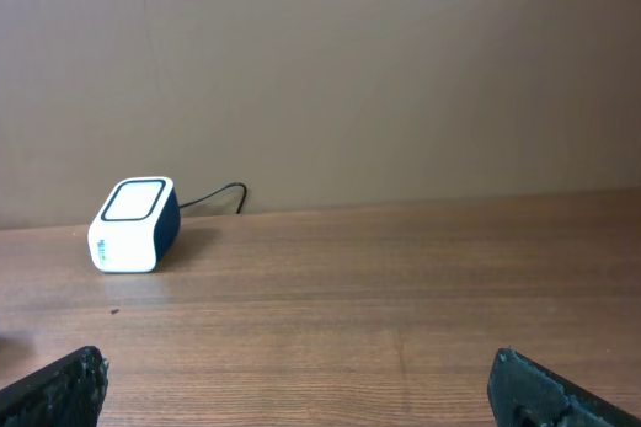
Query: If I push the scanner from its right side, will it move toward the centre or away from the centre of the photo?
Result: Away from the centre.
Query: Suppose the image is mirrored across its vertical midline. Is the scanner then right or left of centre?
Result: Right.
